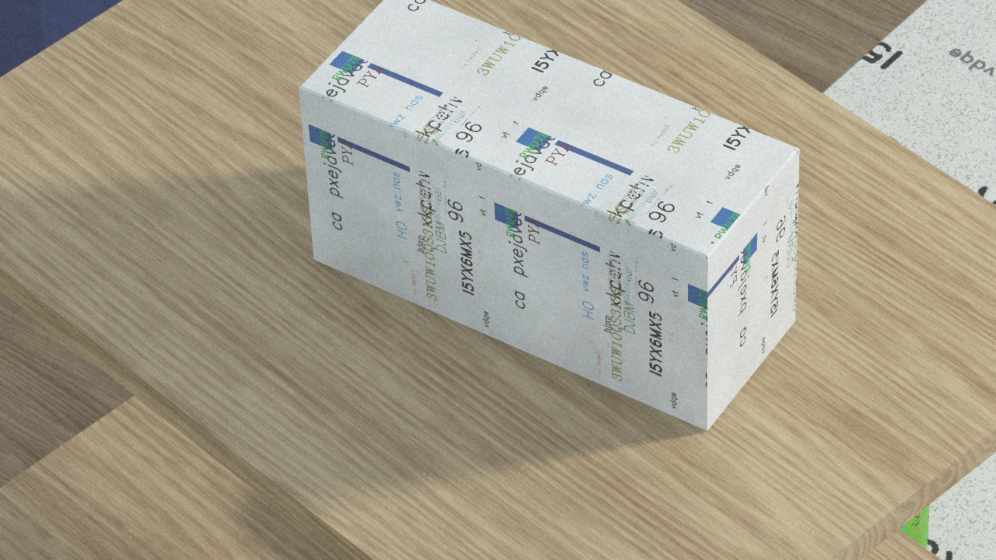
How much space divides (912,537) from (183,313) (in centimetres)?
52.6

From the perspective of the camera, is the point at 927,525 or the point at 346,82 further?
the point at 927,525

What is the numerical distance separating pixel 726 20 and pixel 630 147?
2.05 metres

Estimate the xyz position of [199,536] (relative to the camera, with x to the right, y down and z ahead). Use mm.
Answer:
(-130, 112, 1882)

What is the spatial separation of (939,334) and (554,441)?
0.511 feet

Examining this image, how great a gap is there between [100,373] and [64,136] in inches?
64.23

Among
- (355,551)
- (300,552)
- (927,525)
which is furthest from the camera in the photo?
(927,525)

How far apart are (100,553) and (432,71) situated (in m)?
0.36

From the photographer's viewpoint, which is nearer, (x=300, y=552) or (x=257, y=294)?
(x=257, y=294)

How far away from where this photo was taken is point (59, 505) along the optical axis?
6.224 ft

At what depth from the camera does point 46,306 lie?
1.67m

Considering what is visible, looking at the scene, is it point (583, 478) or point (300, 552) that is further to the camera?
point (300, 552)

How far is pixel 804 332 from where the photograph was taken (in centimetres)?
164.6

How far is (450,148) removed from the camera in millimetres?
1590

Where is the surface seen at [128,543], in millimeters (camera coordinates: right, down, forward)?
(-161, 115, 1880)

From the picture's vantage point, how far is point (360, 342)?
1.65 metres

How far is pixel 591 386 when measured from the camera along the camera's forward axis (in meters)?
1.63

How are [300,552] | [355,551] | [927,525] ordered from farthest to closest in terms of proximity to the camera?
[927,525]
[300,552]
[355,551]

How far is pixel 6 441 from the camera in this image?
3309 mm

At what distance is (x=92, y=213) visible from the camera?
1704 mm

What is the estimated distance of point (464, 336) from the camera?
1.65 metres

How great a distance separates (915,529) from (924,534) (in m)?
0.02

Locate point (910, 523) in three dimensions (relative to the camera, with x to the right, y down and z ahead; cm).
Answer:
(19.6, 11.6, 205.7)
